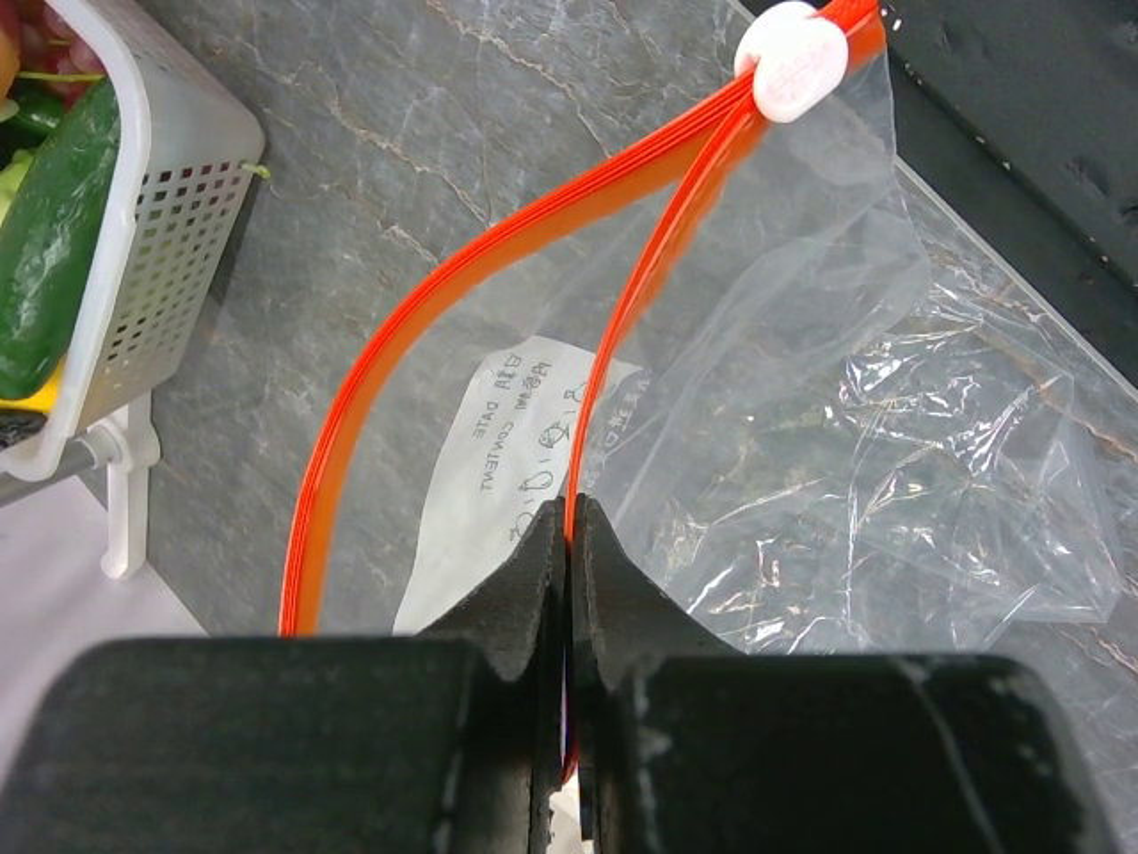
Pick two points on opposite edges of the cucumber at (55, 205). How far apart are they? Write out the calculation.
Physical size ≈ 14.8 cm
Opposite edges: (7, 399), (83, 95)
Apparent size = √((83 - 7)² + (399 - 95)²) = 313 px
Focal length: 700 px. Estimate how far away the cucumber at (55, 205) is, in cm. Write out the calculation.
Depth = focal length × physical size / apparent size = 700 × 14.8 / 313 = 33.1 cm
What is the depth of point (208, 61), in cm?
38.5
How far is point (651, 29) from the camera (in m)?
0.26
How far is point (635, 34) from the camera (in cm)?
26.5
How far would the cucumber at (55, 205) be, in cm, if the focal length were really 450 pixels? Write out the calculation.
Depth = focal length × physical size / apparent size = 450 × 14.8 / 313 = 21.3 cm
